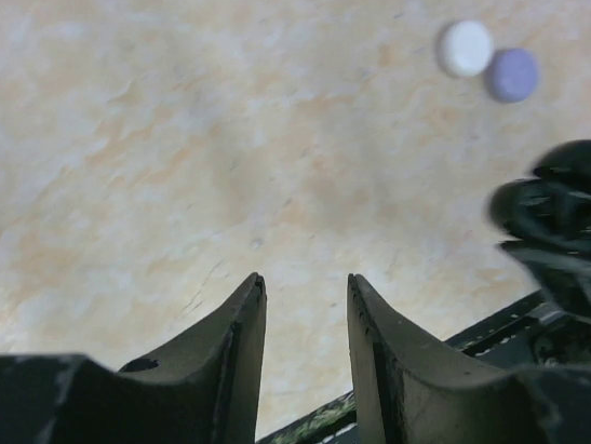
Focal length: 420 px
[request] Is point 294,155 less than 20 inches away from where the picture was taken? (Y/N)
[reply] Y
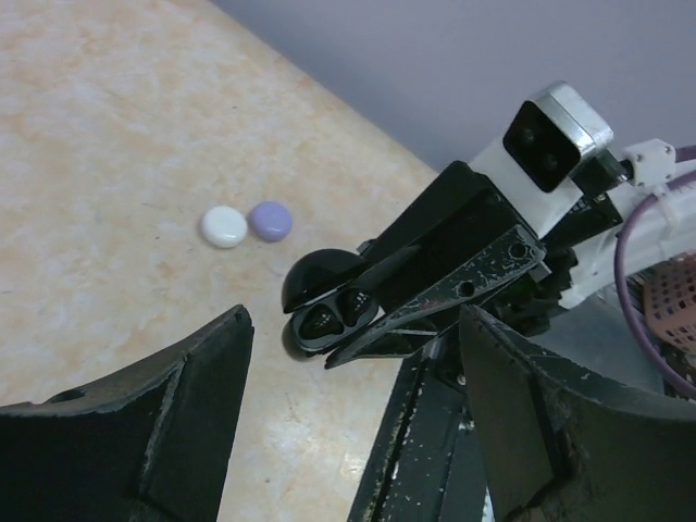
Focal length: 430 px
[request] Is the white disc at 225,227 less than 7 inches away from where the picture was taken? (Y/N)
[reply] N
